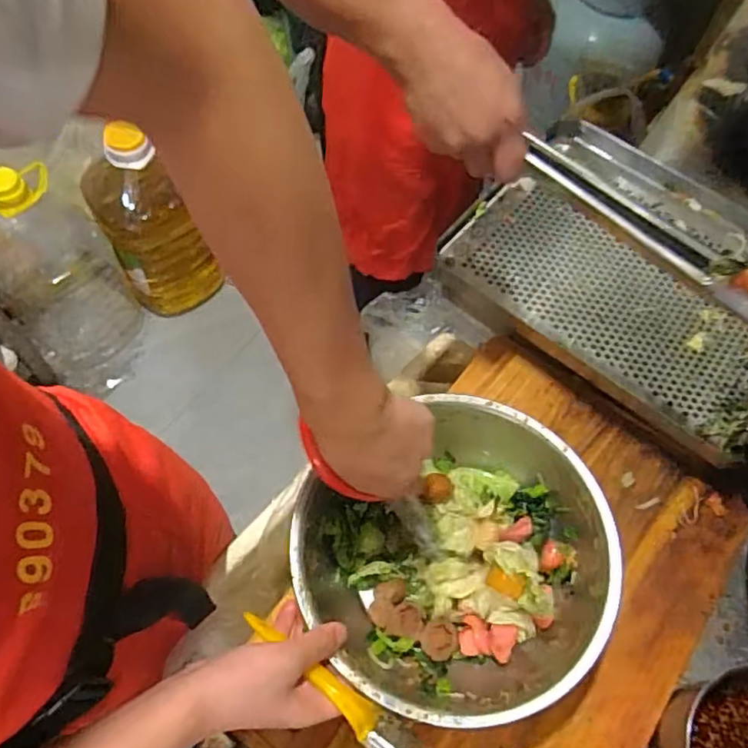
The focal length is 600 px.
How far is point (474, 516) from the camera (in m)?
0.49
